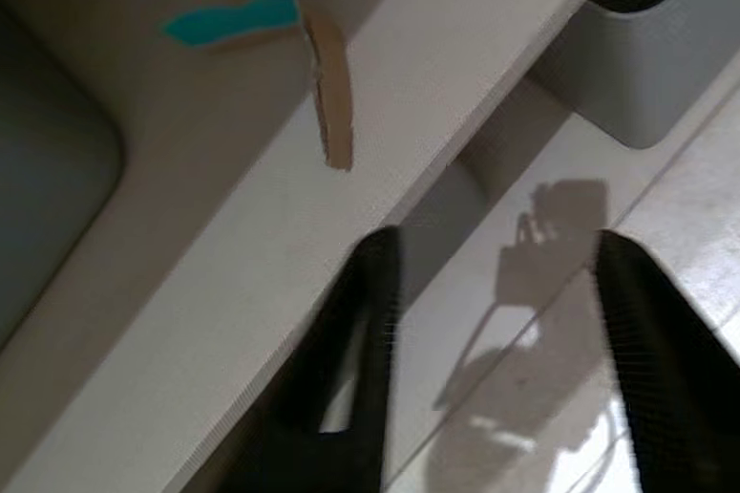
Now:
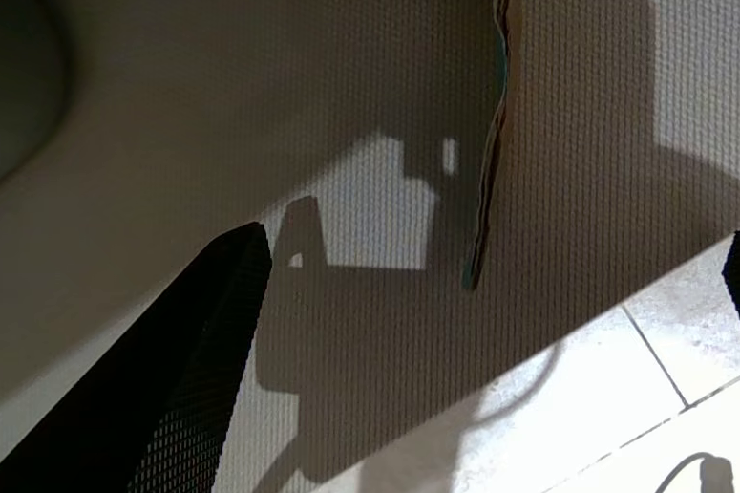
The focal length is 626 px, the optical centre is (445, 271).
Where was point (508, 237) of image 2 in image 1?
[360, 157]
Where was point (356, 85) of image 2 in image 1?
[259, 102]
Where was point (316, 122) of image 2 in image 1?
[242, 129]
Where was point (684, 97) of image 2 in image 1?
[436, 51]
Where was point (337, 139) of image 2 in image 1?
[255, 134]
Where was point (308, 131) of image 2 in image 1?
[239, 135]
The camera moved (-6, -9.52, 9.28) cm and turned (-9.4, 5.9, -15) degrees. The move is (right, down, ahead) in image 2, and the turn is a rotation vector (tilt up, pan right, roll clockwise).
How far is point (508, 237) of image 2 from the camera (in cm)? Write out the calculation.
In image 1: (360, 157)
Lens distortion: small
Without the rotation = (360, 157) rotated by (9.4, -5.9, 15) degrees = (337, 16)
Disparity in y = 16 - 237 = -221 px
Pixels from centre = 16 - 271 = -255 px
Depth = (focal length × move down - pixels from centre × move ahead) / disparity = (626 × (-9.52) - (-255) × 9.28) / (-221) = (-5959.52 - (-2366.4)) / (-221) = -3593.12 / (-221) = 16.3 cm
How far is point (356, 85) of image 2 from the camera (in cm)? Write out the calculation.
In image 1: (259, 102)
Lens distortion: small
Without the rotation = (259, 102) rotated by (9.4, -5.9, 15) degrees = (242, -79)
Disparity in y = -79 - 85 = -164 px
Pixels from centre = -79 - 271 = -350 px
Depth = (focal length × move down - pixels from centre × move ahead) / disparity = (626 × (-9.52) - (-350) × 9.28) / (-164) = (-5959.52 - (-3248)) / (-164) = -2711.52 / (-164) = 16.5 cm
